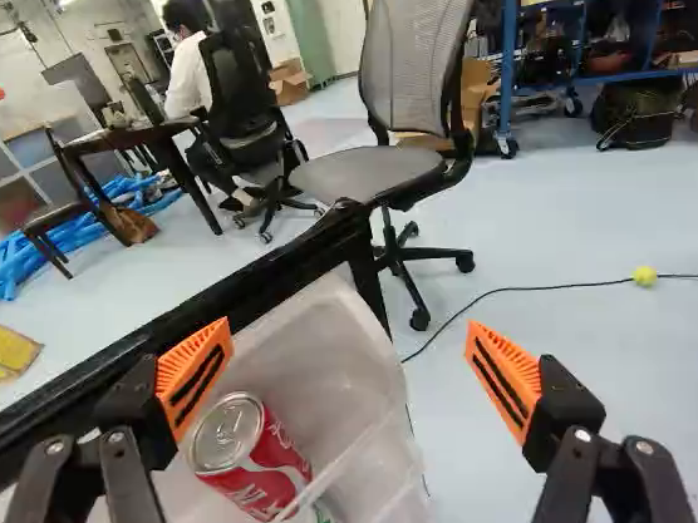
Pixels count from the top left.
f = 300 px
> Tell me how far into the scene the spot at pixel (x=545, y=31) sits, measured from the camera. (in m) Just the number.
2.704
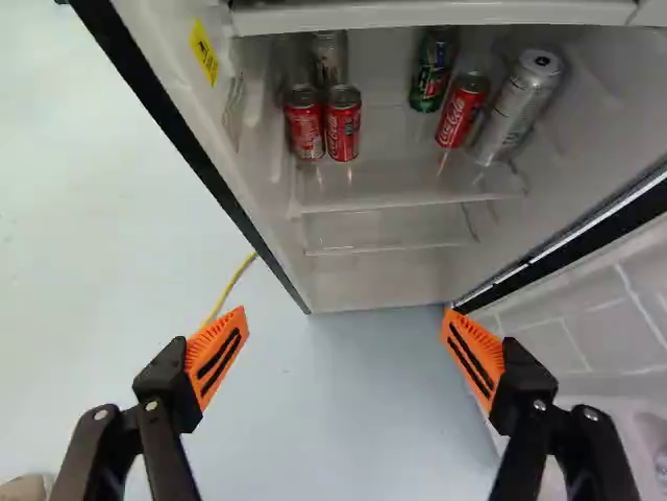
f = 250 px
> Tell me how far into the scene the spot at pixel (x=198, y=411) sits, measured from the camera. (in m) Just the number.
0.123
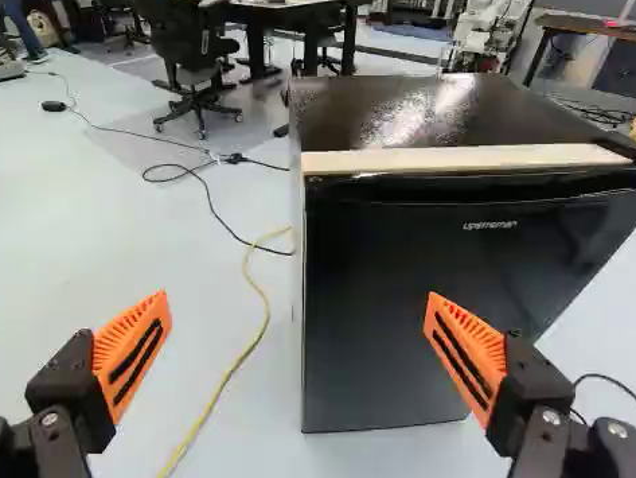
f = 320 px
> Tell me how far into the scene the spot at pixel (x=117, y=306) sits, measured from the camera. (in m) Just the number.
1.139
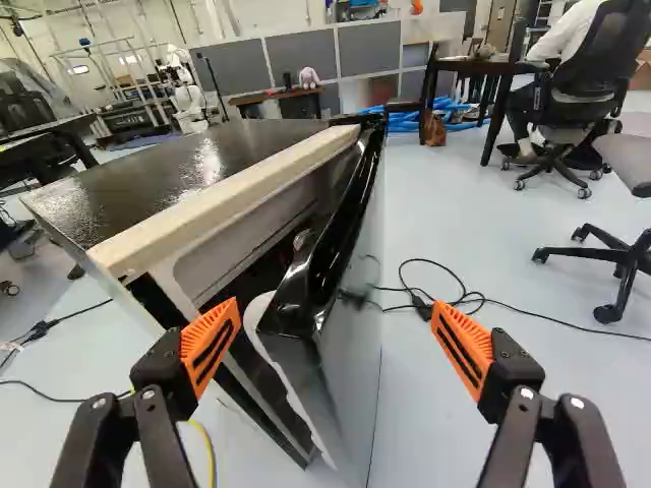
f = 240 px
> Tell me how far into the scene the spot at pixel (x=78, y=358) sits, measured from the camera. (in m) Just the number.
1.026
